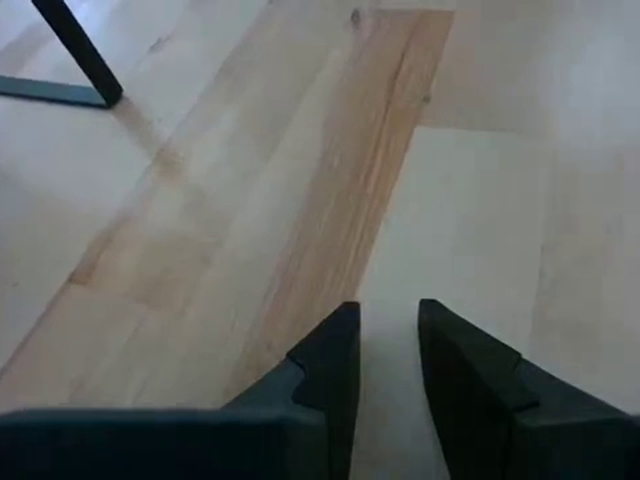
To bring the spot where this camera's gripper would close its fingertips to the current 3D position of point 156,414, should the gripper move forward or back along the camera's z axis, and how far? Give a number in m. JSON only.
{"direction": "back", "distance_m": 0.071}

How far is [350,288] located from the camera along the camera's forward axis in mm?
121

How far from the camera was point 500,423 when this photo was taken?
0.058 meters

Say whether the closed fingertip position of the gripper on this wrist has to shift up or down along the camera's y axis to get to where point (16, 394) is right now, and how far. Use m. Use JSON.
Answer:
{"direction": "down", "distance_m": 0.023}

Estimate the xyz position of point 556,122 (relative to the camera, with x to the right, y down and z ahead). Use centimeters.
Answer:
(7.9, -3.9, 13.8)

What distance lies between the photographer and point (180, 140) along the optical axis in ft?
0.562

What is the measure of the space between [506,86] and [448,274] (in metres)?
0.080

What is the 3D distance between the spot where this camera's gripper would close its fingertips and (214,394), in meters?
0.050

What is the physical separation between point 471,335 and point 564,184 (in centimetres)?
7.0

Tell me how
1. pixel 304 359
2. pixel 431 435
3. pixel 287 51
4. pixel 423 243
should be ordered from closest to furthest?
1. pixel 304 359
2. pixel 431 435
3. pixel 423 243
4. pixel 287 51

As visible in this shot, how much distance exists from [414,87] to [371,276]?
0.081 metres

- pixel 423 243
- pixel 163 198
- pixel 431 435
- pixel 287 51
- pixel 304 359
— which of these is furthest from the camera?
pixel 287 51

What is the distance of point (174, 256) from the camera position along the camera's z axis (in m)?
0.141

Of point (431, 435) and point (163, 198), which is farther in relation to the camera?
point (163, 198)

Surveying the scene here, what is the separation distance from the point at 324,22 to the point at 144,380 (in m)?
0.165

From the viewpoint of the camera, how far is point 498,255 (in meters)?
0.117

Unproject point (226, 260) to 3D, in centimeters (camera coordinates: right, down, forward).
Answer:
(-2.9, 0.6, 13.6)

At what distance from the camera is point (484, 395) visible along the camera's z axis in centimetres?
6.3

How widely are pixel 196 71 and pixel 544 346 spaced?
176 mm

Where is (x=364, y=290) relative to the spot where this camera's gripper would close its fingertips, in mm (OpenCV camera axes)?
(-5, -6, 12)

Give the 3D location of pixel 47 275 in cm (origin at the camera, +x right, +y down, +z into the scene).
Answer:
(-8.9, 1.2, 14.7)

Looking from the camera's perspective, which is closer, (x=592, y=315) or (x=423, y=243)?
(x=592, y=315)

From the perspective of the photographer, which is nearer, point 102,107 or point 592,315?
point 592,315

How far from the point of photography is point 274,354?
0.116 meters

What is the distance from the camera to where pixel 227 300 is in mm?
128

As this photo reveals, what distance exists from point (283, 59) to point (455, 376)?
15.6 centimetres

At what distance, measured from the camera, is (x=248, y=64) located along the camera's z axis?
0.623ft
